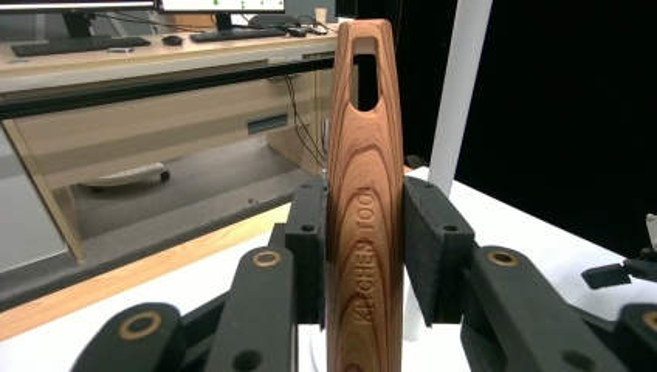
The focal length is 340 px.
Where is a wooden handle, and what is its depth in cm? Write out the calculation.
Location: (366, 154)
Endpoints: (330, 196), (400, 196)
Size in the image = 400 - 330 = 70 px
True size ≈ 2.0 cm
Depth = focal length × true size / size in the image = 340 × 2.0 / 70 = 9.7 cm
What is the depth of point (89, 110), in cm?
116.9
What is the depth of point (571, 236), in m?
0.511
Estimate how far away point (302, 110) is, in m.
1.697
